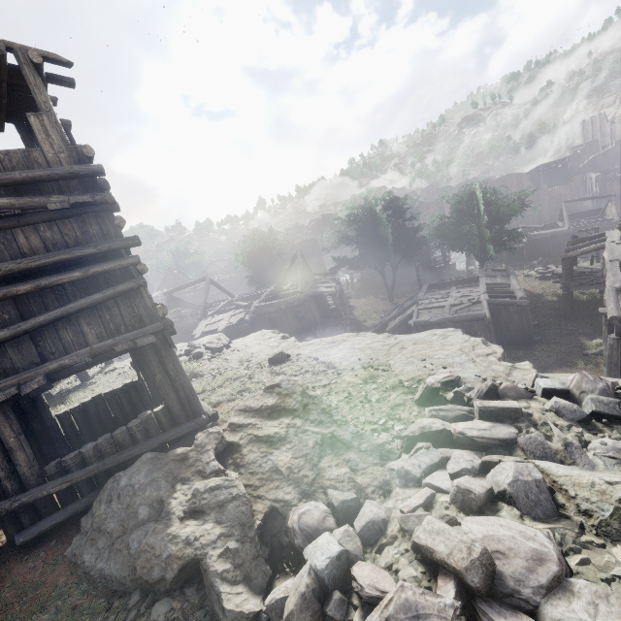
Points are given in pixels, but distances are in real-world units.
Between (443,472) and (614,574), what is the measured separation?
70.3 inches

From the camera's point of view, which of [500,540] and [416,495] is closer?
[500,540]

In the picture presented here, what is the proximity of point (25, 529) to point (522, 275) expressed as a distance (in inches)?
1736

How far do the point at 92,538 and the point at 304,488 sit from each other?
369 cm

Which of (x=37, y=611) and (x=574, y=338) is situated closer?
(x=37, y=611)

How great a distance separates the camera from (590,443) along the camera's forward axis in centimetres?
440

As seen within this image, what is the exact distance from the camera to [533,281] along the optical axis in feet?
109

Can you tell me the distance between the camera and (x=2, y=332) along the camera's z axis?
5.34 m

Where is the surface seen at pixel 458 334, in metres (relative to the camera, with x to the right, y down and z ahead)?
(4.58, 0.74, 9.62)

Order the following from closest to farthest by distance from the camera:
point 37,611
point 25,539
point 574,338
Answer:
point 37,611 < point 25,539 < point 574,338

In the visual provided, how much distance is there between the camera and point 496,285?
24453mm

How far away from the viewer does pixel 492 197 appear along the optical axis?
99.7ft

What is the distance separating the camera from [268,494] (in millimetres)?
4562

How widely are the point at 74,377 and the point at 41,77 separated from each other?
15.6 m

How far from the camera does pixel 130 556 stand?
439 centimetres

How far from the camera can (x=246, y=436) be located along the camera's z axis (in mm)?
5410

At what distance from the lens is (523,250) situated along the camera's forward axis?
138ft

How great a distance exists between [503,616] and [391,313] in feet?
93.7

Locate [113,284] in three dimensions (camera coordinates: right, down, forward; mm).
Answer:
(-4109, -535, 6461)

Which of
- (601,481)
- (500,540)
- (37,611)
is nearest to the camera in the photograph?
(500,540)

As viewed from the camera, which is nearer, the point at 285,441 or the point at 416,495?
the point at 416,495

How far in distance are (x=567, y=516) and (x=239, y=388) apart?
7.84 metres

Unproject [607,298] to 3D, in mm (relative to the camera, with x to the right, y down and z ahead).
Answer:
(12721, -519, 13281)
